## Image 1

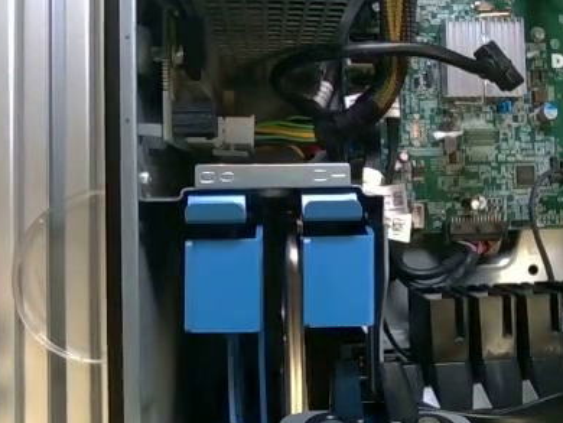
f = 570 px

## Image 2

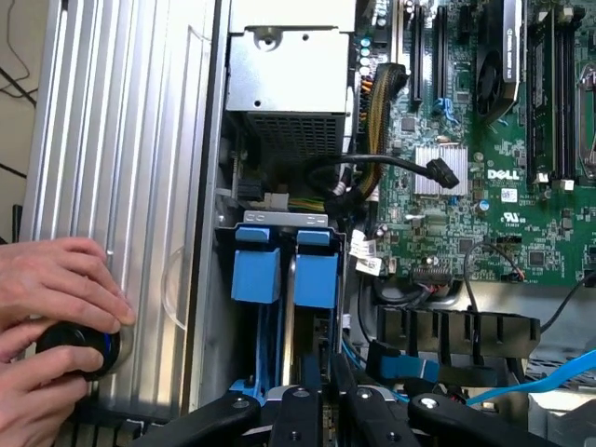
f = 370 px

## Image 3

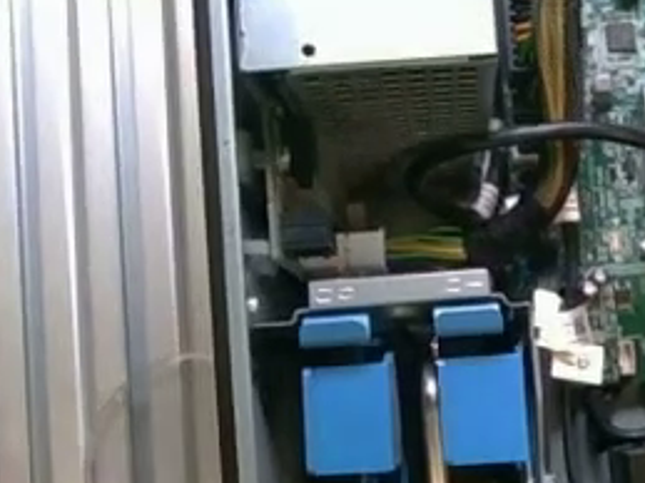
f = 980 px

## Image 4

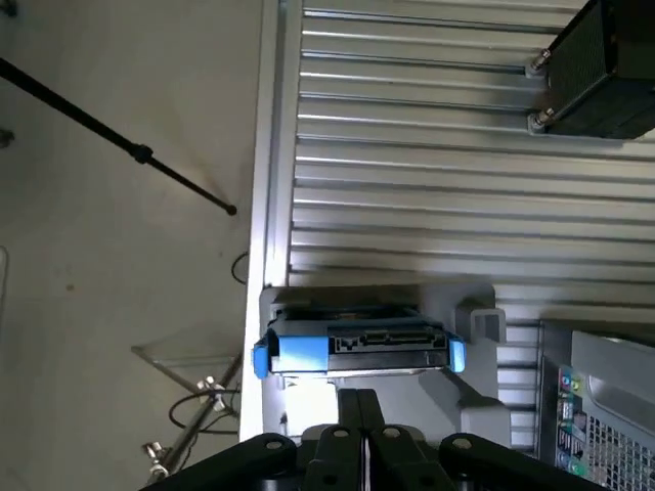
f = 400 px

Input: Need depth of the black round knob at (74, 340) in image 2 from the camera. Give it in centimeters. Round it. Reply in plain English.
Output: The black round knob at (74, 340) in image 2 is at a depth of 31 cm.
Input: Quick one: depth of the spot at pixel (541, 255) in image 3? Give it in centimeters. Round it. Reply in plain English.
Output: The distance from the camera to the spot at pixel (541, 255) in image 3 is 33 cm.
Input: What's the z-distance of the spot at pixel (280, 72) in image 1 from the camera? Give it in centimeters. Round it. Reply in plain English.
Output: The spot at pixel (280, 72) in image 1 appears at a camera distance of 24 cm.
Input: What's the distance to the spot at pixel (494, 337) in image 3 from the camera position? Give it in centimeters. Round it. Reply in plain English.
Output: The estimated depth of the spot at pixel (494, 337) in image 3 from the camera is 24 cm.
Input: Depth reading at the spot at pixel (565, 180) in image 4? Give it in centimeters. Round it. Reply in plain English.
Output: The spot at pixel (565, 180) in image 4 appears at a camera distance of 38 cm.
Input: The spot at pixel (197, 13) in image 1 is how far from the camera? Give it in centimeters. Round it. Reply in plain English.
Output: From the lens, the spot at pixel (197, 13) in image 1 is about 18 cm away.
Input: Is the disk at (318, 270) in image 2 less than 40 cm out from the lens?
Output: yes
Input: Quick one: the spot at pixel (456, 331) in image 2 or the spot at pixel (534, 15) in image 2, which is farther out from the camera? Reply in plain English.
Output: Between the spot at pixel (534, 15) in image 2 and the spot at pixel (456, 331) in image 2, the more distant from the lens is the spot at pixel (534, 15) in image 2.
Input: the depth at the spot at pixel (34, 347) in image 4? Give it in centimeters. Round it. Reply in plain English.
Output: Looking through the camera, the spot at pixel (34, 347) in image 4 is about 120 cm away.
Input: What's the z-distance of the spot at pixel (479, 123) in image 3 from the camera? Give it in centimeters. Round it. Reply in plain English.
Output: In camera coordinates, the spot at pixel (479, 123) in image 3 has a depth of 30 cm.
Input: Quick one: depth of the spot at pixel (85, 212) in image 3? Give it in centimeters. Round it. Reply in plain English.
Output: The range from the camera to the spot at pixel (85, 212) in image 3 is 43 cm.
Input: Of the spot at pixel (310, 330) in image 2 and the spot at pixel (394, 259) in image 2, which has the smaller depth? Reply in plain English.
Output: For the spot at pixel (310, 330) in image 2 versus the spot at pixel (394, 259) in image 2, closer to the camera is the spot at pixel (310, 330) in image 2.
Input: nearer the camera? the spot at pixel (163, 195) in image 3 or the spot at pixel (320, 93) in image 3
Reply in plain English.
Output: Of the two, the spot at pixel (163, 195) in image 3 and the spot at pixel (320, 93) in image 3, the one nearest the camera is the spot at pixel (320, 93) in image 3.
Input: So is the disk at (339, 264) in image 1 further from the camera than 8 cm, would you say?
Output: yes
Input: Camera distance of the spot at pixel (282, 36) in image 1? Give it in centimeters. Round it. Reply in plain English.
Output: The camera sees the spot at pixel (282, 36) in image 1 at a depth of 21 cm.
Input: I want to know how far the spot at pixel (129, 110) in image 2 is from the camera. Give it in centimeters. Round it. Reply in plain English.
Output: The estimated depth of the spot at pixel (129, 110) in image 2 from the camera is 39 cm.
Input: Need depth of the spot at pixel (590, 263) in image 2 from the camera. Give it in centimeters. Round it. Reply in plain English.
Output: Along the camera's viewing axis, the spot at pixel (590, 263) in image 2 is 31 cm out.
